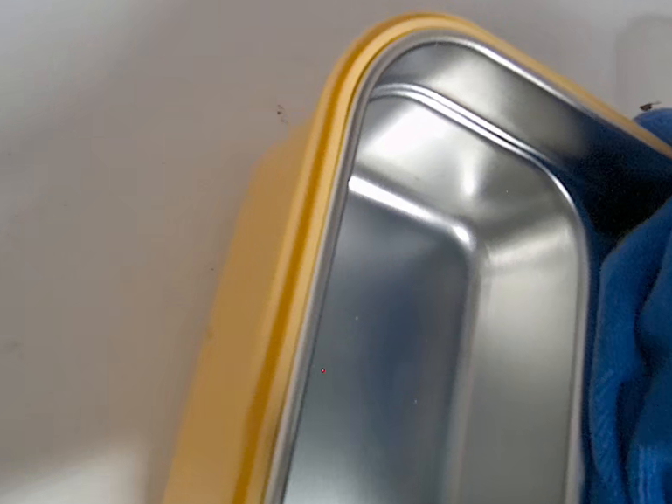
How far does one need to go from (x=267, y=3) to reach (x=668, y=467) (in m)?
0.156

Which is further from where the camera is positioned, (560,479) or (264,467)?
(560,479)

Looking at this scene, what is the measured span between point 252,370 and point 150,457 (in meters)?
0.072

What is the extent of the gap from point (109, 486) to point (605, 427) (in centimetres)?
11.6

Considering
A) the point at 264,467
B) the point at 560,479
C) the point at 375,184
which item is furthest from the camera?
the point at 375,184

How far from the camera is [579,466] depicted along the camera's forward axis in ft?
0.463

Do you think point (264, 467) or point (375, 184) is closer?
point (264, 467)

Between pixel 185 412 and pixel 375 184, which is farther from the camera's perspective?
pixel 375 184

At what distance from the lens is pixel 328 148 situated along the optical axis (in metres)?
0.101

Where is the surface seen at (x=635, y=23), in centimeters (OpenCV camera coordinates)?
(14.3, -10.3, 28.0)

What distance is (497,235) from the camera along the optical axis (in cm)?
18.6

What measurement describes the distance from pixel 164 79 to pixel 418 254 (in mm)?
89

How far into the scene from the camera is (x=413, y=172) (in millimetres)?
176

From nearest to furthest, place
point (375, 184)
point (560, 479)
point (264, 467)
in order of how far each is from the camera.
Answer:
point (264, 467) → point (560, 479) → point (375, 184)

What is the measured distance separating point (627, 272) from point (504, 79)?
0.053 metres

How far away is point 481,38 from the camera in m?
0.134

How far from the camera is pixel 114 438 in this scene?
14.2 centimetres

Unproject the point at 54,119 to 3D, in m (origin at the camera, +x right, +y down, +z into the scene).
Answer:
(-0.070, -0.031, 0.145)

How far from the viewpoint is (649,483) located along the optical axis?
12.7 centimetres

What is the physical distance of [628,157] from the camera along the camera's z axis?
0.162 meters

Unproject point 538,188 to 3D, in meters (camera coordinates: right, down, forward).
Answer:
(0.059, -0.018, 0.172)

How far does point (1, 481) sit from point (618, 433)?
0.138m

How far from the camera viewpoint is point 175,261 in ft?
0.507
